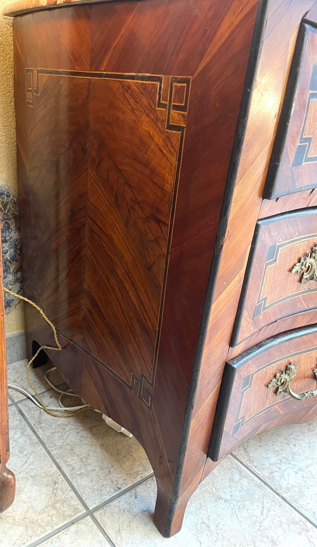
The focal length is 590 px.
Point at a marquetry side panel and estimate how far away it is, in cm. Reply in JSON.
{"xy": [104, 208], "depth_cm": 83.3}
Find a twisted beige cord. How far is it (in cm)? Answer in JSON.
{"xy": [36, 355], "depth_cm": 108.5}
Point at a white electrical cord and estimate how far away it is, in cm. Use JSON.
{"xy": [60, 397], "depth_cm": 109.3}
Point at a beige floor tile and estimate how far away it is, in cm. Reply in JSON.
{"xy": [90, 451], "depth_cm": 99.4}
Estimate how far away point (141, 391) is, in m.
0.86
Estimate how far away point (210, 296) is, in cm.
71.4
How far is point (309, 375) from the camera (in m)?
0.93
